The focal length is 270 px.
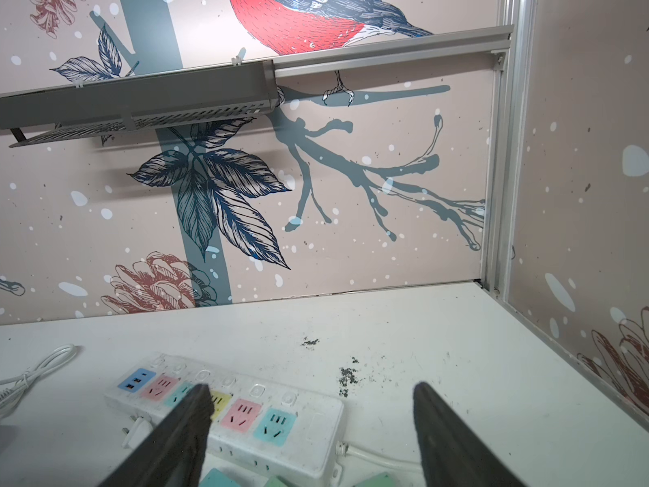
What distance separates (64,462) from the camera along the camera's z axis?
289 mm

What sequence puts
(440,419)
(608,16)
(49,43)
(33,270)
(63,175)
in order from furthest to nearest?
(33,270), (63,175), (49,43), (608,16), (440,419)

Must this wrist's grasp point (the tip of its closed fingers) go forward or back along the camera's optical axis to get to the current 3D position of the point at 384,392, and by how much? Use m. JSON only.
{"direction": "forward", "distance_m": 0.250}

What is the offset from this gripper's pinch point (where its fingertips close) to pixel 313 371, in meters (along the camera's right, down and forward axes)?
(-0.010, 0.119, 0.291)

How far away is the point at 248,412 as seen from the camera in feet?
0.97

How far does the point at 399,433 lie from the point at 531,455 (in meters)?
0.12

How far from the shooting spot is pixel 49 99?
35.0 cm

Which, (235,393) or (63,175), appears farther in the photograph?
(63,175)

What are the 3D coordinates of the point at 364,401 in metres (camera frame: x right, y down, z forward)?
(0.048, 0.178, 0.334)

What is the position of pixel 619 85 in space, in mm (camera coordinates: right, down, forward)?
(328, -165, 318)

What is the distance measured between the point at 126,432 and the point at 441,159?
0.63m

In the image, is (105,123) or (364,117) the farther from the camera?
(364,117)

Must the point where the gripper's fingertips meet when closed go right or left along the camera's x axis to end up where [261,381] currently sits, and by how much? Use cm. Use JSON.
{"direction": "left", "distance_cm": 7.3}

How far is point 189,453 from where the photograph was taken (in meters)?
0.08

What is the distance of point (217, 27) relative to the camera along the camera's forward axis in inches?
18.86

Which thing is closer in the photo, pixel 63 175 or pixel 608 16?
pixel 608 16

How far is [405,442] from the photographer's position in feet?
0.94

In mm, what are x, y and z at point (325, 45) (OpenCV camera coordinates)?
(0, -336, 489)

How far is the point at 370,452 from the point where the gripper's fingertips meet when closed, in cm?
24.2

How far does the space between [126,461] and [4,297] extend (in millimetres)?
895

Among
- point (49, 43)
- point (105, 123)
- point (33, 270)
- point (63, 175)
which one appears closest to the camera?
point (105, 123)

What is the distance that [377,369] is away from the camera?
379mm

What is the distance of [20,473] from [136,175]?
0.46m

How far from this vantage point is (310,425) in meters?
0.28

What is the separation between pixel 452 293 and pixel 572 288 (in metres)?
0.17

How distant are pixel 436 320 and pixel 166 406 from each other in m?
0.41

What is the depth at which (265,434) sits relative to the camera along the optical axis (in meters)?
0.27
